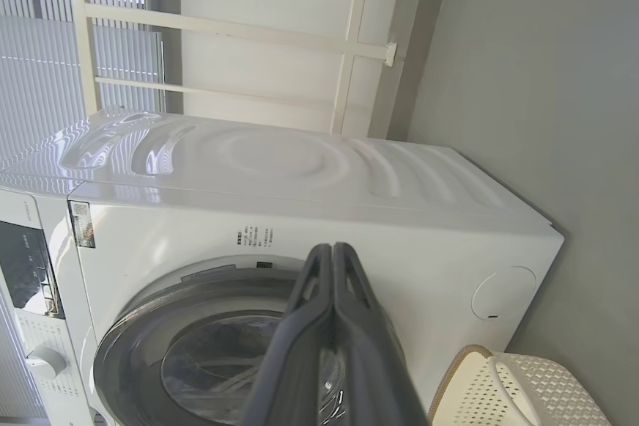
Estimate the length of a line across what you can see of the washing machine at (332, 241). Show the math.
True size ~ 76.9 cm
Endpoints: (16, 322), (513, 195)
Size in pixels = sqrt((513 - 16)**2 + (322 - 195)**2) = 513 px
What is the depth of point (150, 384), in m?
0.528
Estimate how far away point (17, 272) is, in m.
0.449
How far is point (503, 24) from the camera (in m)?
0.737
